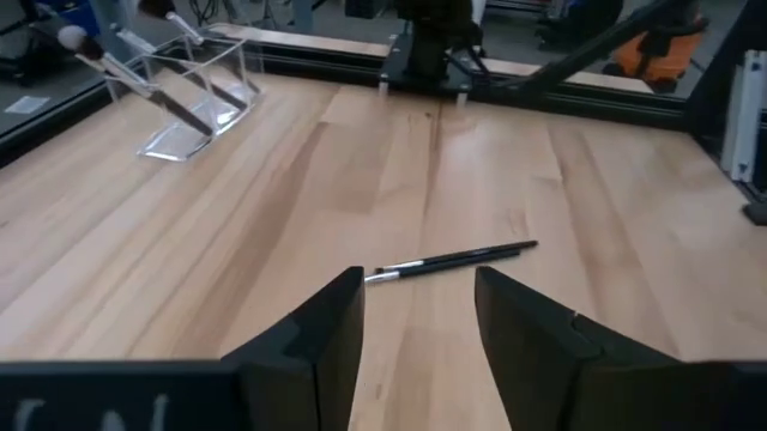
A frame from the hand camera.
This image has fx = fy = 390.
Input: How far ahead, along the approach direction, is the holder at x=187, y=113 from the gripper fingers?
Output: About 29.6 cm.
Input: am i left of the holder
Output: No.
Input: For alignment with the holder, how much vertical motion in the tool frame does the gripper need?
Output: Up 2.4 cm.
